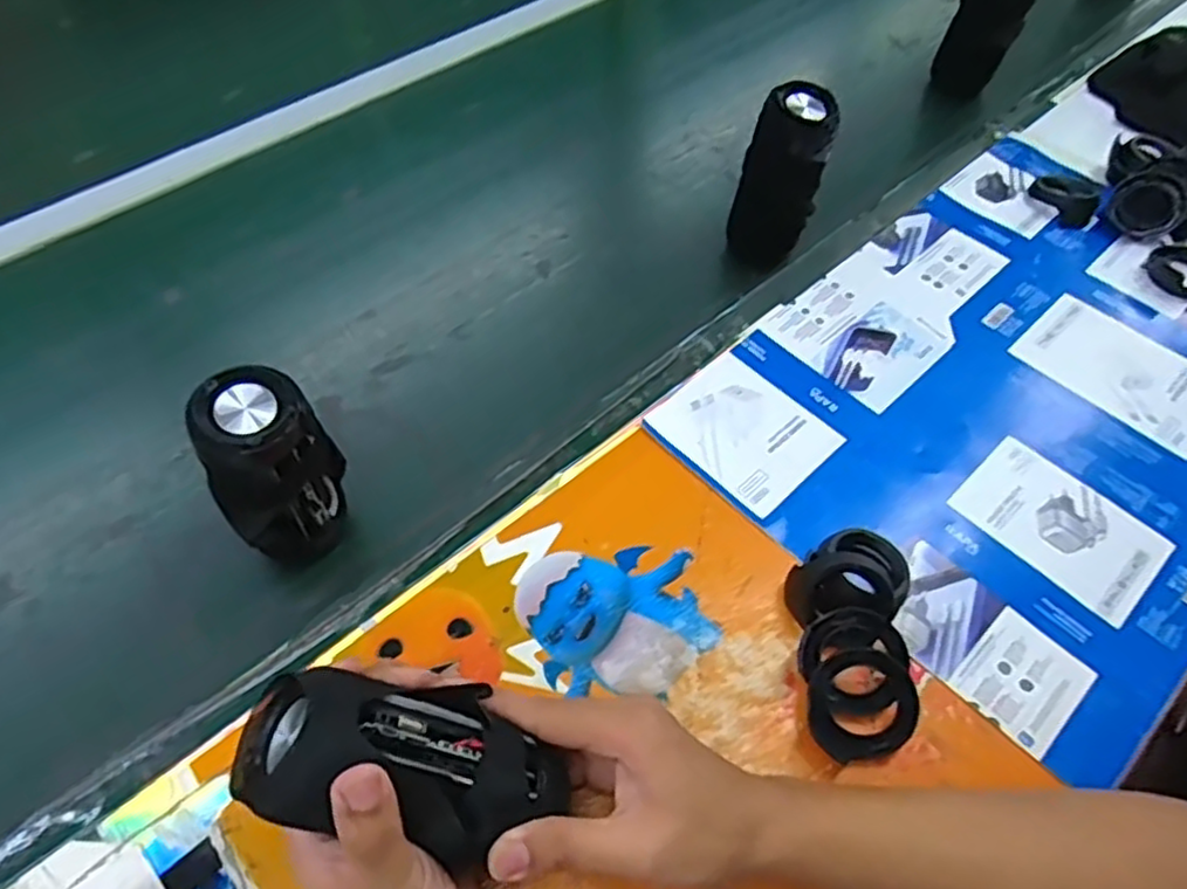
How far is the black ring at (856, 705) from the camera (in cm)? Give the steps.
Endpoints: (863, 648), (863, 761)
Actual size ≈ 6.7 cm
Apparent size = 761 - 648 = 113 px
Focal length ≈ 770 px
Distance from the camera = focal length × actual size / apparent size = 770 × 6.7 / 113 = 45.7 cm
